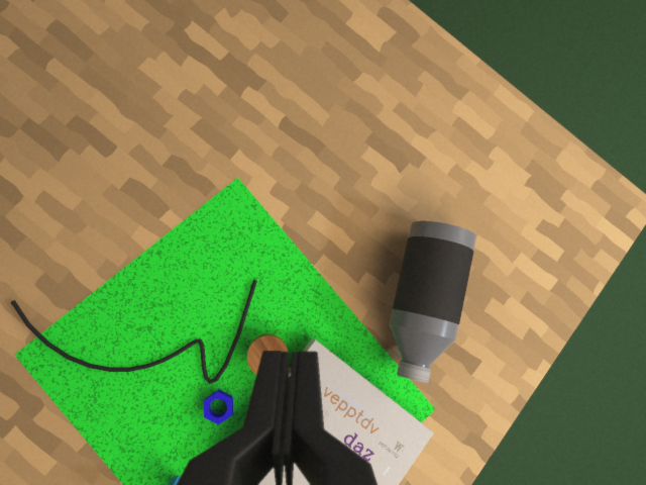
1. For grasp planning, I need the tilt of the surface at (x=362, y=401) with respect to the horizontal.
0°
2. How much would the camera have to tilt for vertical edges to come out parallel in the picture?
81°
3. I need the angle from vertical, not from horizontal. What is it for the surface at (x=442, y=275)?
86°
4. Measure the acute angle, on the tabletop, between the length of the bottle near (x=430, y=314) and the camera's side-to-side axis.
76°
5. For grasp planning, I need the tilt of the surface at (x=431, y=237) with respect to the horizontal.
35°
